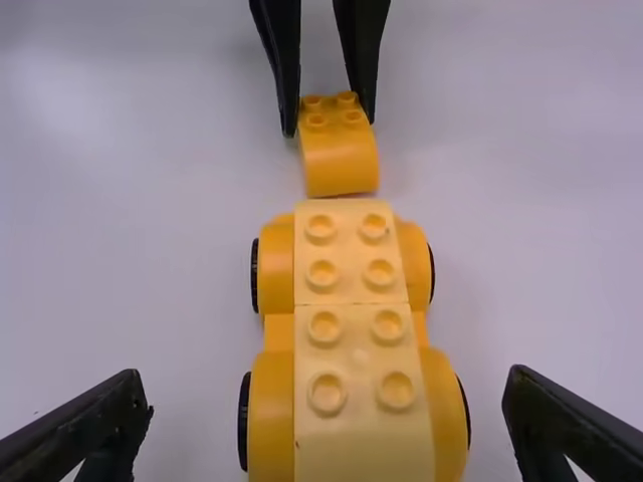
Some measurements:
Q1. Find the left/right offset of the black wheel located at (244, 394) relative to the tips of the gripper. Reply in plain English.
A1. From here, 21 mm to the left.

Q2. how do i move the hand so it points straight at the dark wheel located at (465, 402), left/right and up/down
Reply in plain English.
A2. That's 37 mm to the right and 10 mm down.

Q3. Sideways and up-down adjustment to point the claw at the yellow block located at (338, 146)? Reply in plain English.
A3. I'd say 5 mm to the right and 38 mm up.

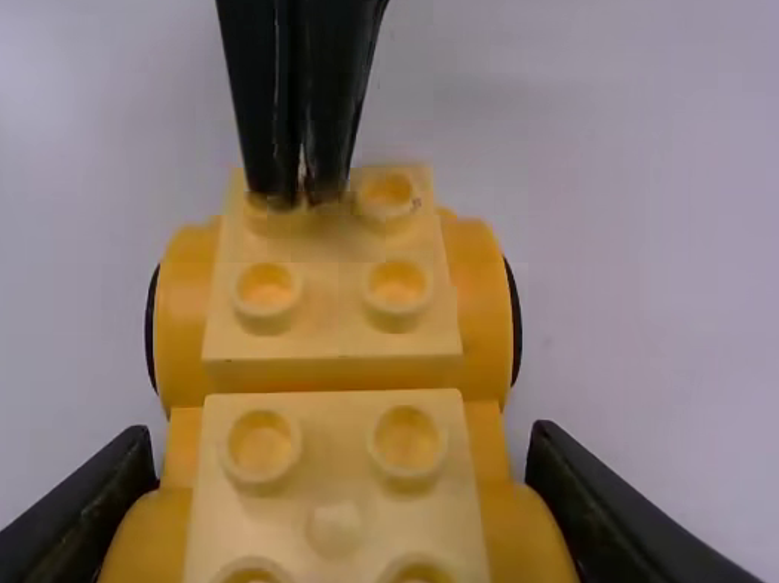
Q4. Find the left/right offset of the yellow block located at (336, 491) relative to the tips of the gripper. Reply in plain English.
A4. From here, 1 mm to the left.

